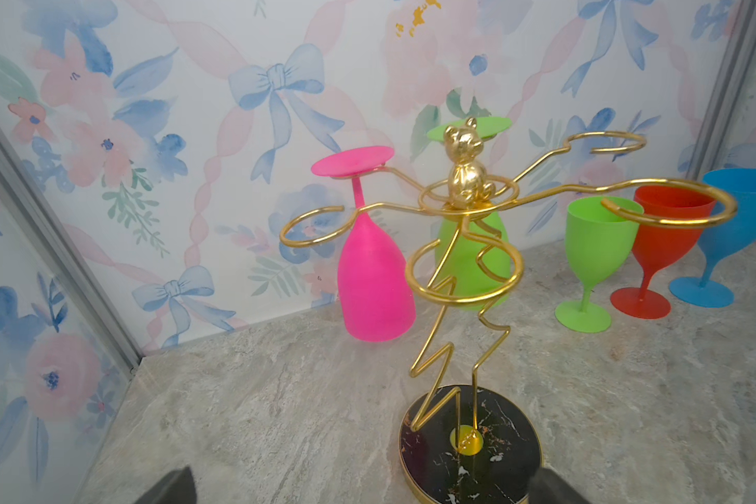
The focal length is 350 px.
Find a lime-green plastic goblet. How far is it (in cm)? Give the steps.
Position in the image: (598, 233)
Edges: (588, 332), (604, 208)
Size in the image = sqrt((604 - 588)**2 + (332 - 208)**2) = 125 px
Real size ~ 17.1 cm
Depth = focal length * real size / size in the image = 350 * 17.1 / 125 = 47.9 cm
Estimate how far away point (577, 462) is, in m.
0.375
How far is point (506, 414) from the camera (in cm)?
41.1
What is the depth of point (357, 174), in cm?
28.5
